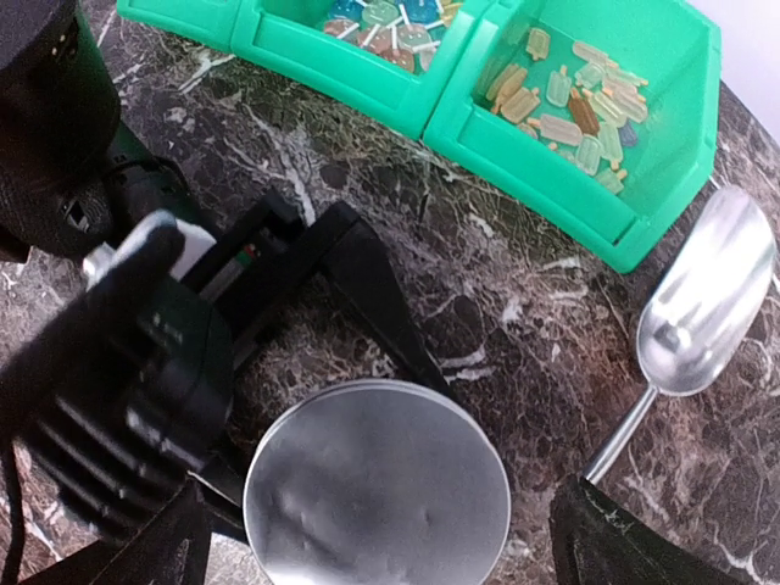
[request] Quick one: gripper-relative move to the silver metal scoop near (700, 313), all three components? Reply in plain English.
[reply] The three-part move needed to put the fingertips on the silver metal scoop near (700, 313) is 16.4 centimetres right, 0.4 centimetres up and 8.8 centimetres forward.
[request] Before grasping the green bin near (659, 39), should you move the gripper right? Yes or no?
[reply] Yes
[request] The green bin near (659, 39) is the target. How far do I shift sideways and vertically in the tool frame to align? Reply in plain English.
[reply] The in-plane displacement from the gripper axis to the green bin near (659, 39) amounts to 18.7 centimetres right and 15.5 centimetres up.
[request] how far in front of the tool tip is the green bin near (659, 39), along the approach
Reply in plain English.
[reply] Along where the gripper points, the separation between its tips and the green bin near (659, 39) is 19.3 centimetres.
